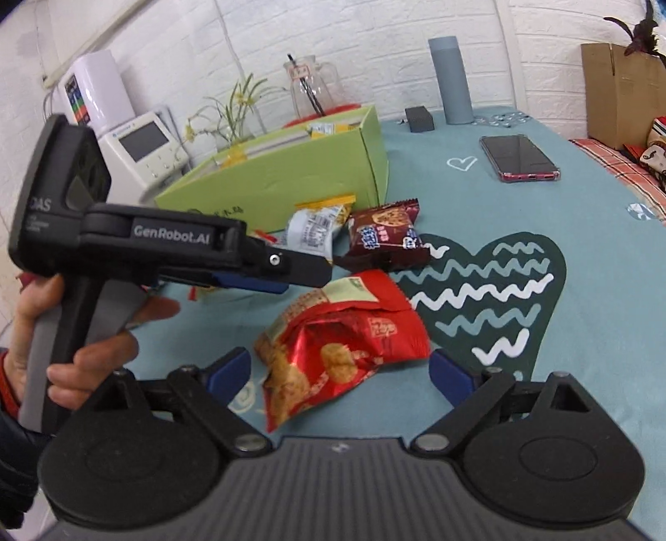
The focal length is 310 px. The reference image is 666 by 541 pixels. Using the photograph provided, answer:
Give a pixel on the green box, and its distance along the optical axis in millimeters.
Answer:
[291,174], 304 millimeters

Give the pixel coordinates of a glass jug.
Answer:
(309, 89)

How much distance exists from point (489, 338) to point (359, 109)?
357 millimetres

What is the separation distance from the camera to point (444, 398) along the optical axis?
14.5 centimetres

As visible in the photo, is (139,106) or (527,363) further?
(139,106)

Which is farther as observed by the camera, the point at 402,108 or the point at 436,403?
the point at 402,108

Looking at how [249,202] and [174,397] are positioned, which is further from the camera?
[249,202]

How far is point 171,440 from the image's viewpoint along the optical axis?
51 mm

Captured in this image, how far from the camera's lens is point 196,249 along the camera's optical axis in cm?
12.6

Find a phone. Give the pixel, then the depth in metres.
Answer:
[518,158], 0.318 metres

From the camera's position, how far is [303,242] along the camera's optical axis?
0.27m

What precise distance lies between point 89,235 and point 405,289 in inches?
7.71

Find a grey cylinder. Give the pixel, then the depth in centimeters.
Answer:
(451, 79), 48.1 centimeters

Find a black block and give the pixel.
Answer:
(419, 119)

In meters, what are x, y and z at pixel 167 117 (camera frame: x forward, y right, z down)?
(0.768, -0.552, -0.512)

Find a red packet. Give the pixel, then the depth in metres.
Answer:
[345,333], 0.162 metres

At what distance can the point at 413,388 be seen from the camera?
15.6cm

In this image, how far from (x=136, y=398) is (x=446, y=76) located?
2.132 ft

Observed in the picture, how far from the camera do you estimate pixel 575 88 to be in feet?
1.66

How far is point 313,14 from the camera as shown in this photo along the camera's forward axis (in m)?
0.55

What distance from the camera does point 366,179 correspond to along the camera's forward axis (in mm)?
293

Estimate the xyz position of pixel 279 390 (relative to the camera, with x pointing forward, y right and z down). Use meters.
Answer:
(0.147, -0.032, 0.056)

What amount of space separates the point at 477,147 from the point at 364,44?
0.44m
